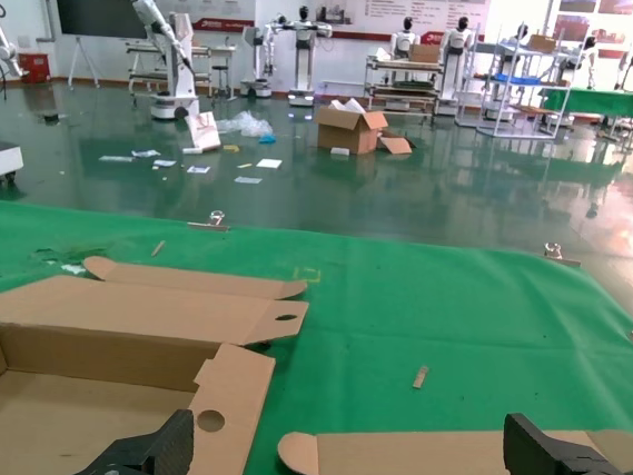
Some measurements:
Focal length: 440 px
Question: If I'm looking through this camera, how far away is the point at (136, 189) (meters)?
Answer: About 3.049 meters

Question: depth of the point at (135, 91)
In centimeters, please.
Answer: About 572.0 centimeters

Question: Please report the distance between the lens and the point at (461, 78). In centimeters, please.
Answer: About 528.2 centimeters

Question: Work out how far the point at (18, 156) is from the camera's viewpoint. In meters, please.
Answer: About 2.795 meters

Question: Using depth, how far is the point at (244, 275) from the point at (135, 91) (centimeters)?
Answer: About 591.8 centimeters

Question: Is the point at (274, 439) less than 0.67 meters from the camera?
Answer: Yes

